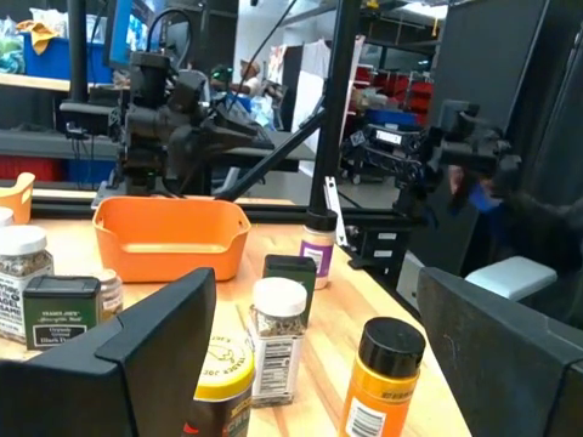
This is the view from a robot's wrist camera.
you need to point at the white cap at column 279, row 293 - up or down in your camera picture? Down, in its own frame.
what sideways move puts the gripper in line with the white cap at column 279, row 293? Give it in cm. Should be 1.0 centimetres left.
how far do I still have to push forward to be even with the small jar at column 23, row 261
Give it in cm. 23.5 centimetres forward.
Measure the sideways offset of the small jar at column 23, row 261 from the jaws. Give it in cm. Something like 25.1 centimetres left.
